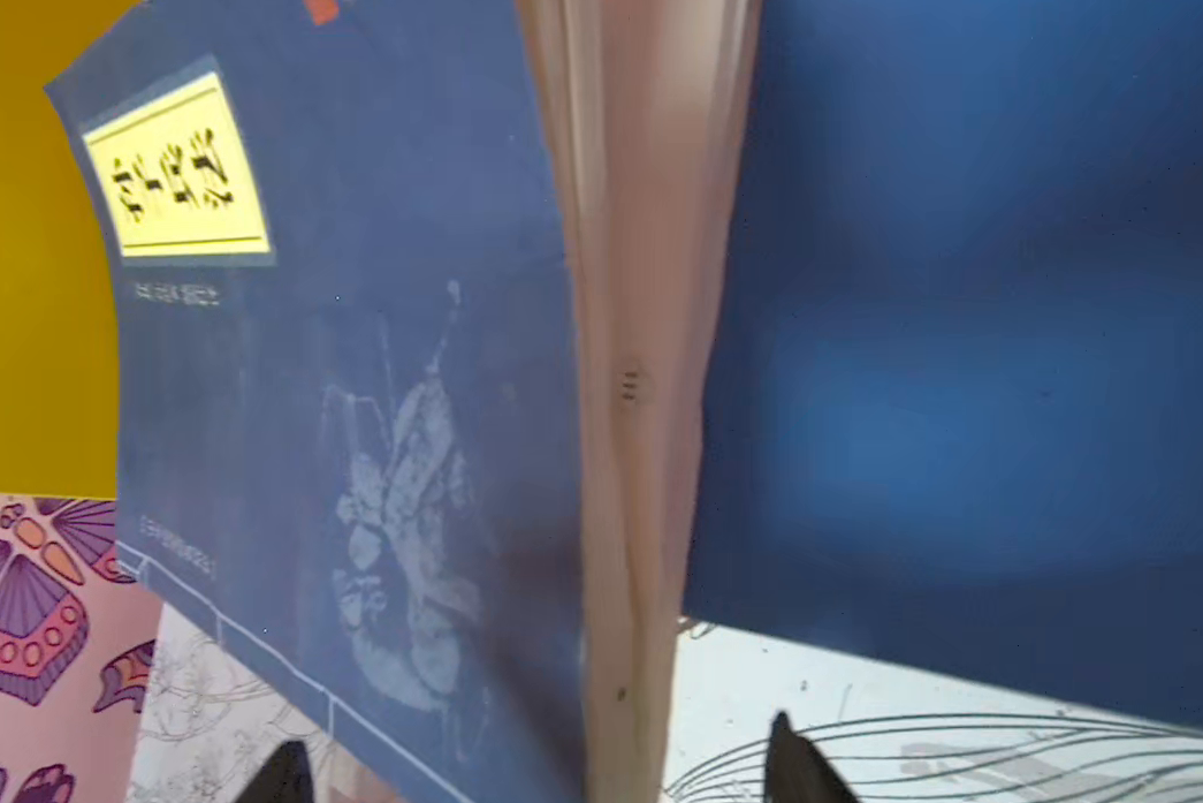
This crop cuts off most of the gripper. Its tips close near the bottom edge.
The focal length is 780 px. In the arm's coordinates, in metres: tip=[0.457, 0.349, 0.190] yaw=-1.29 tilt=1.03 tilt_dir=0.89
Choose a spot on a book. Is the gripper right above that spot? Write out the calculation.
Book: pixel (408, 121)
Where the gripper would land: (571, 775)
Offset right in the picture ≈ -0.003 m
Offset up in the picture ≈ 0.078 m
Picture right, in the arm's axes = (cos(yaw), sin(yaw)) = (cos(-1.29), sin(-1.29)) = (0.277, -0.961)
Picture up, in the arm's axes = (-sin(yaw), cos(yaw)) = (0.961, 0.277)
Move = offset right × picture right + offset up × picture up = -0.003 × (0.277, -0.961) + 0.078 × (0.961, 0.277) = (0.074, 0.024) m
Target = tip + move = (0.457, 0.349) + (0.074, 0.024) = (0.531, 0.373) m
Length of the move = √(0.074² + 0.024²) = 0.078 m
Lined up (within 0.02 m)? 0.078 ≥ 0.02, so no
